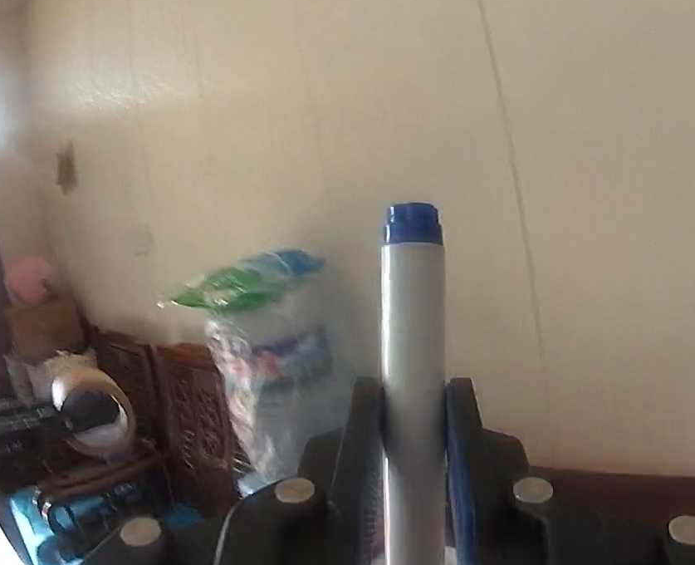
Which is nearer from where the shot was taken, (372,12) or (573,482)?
(573,482)

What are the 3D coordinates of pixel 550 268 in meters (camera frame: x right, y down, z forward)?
(0.298, -0.019, 0.712)

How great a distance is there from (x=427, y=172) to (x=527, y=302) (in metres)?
0.263

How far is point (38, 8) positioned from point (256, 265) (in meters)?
2.382

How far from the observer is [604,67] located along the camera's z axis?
0.577 meters

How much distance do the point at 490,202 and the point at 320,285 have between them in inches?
13.49

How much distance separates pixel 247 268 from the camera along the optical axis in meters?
0.825

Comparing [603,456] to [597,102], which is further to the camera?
[603,456]

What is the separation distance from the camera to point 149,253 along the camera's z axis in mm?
1561

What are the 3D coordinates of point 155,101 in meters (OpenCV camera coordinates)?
(-0.565, -0.506, 1.340)

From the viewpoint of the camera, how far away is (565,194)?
66.6cm

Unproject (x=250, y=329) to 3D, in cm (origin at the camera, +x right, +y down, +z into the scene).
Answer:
(-16.1, 7.8, 83.5)

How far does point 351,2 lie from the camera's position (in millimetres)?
819

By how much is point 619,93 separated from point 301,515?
679 mm

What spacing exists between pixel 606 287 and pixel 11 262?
279.2 centimetres

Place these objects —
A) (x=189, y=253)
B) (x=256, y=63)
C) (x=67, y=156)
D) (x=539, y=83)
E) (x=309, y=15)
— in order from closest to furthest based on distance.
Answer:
(x=539, y=83) → (x=309, y=15) → (x=256, y=63) → (x=189, y=253) → (x=67, y=156)

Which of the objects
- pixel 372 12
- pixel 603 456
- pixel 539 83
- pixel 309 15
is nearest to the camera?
pixel 539 83

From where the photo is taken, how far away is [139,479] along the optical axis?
1.489 meters

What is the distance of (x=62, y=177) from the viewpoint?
2049 millimetres

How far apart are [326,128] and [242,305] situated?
36.6 cm

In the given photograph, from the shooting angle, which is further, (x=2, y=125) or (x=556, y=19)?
(x=2, y=125)

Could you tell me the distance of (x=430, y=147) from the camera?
2.611 ft

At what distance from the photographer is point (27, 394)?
2.027 m
